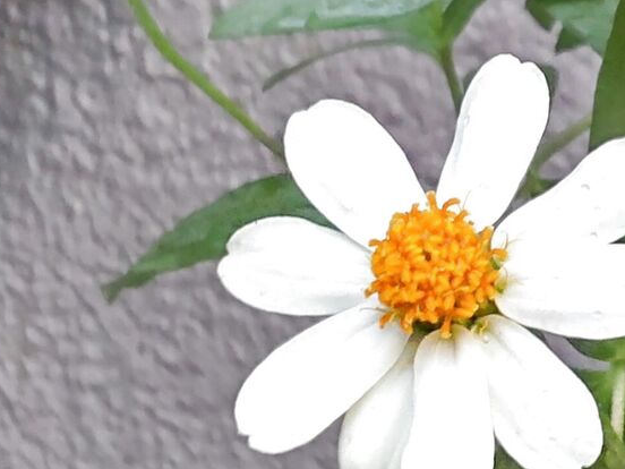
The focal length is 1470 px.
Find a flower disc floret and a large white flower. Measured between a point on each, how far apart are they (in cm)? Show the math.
Flower disc floret: pixel (435, 267), depth ≈ 11.6 cm
Large white flower: pixel (447, 296), depth ≈ 11.7 cm
Gap in the image plane ≈ 0.3 cm
Depth gap = 11.7 - 11.6 = 0.1 cm
Distance = √(gap in the image plane² + depth gap²) = √(0.3² + 0.1²) = 0.3 cm
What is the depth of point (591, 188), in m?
0.12
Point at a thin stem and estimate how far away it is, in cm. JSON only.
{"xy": [176, 57], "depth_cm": 14.6}
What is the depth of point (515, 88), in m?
0.12
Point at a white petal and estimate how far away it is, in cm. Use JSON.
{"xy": [448, 424], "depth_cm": 11.3}
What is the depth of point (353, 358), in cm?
11.9
